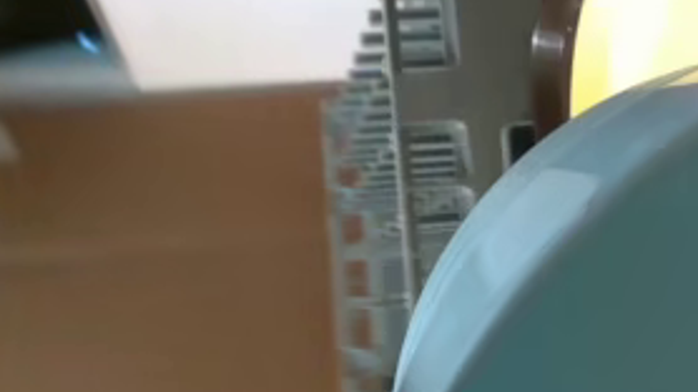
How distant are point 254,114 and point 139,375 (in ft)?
1.340

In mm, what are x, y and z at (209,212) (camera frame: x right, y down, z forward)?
(-202, 24, 1197)

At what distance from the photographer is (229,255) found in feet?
3.892

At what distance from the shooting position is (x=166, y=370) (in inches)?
45.58

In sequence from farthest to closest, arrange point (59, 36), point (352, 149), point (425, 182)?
point (59, 36)
point (352, 149)
point (425, 182)

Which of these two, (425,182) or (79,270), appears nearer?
(425,182)

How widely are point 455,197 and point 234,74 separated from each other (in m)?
0.747

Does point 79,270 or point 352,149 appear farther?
point 79,270

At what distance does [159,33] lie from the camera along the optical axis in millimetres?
1035

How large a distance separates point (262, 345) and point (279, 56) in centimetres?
40.5

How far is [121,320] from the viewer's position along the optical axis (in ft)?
3.840

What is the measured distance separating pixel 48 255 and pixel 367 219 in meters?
0.514

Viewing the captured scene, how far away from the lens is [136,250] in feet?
3.897

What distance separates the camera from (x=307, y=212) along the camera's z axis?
1.193m

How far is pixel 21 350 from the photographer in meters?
1.161

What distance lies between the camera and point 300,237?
1.188 meters

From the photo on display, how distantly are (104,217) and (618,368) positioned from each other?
1135mm

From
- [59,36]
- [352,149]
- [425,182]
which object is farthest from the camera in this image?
[59,36]

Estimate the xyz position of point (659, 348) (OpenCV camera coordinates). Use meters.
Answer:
(0.050, 0.025, 0.130)

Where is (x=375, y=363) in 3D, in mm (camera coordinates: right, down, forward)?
(30, 189, 922)

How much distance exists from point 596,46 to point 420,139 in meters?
0.136

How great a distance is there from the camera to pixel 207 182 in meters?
1.203
